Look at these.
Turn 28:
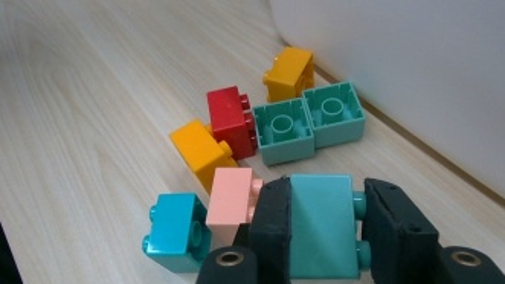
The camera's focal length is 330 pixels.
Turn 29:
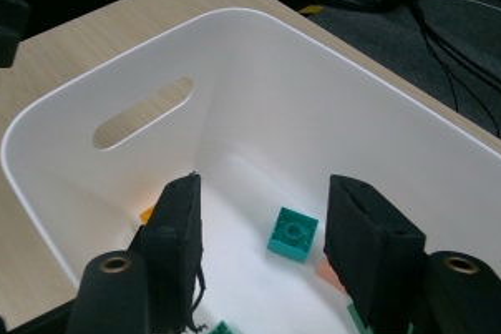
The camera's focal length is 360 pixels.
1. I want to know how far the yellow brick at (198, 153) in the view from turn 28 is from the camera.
Approximately 17.6 cm.
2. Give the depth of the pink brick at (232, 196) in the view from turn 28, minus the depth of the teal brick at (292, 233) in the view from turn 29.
-13.6 cm.
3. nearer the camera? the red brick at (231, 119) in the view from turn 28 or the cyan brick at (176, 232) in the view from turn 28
The cyan brick.
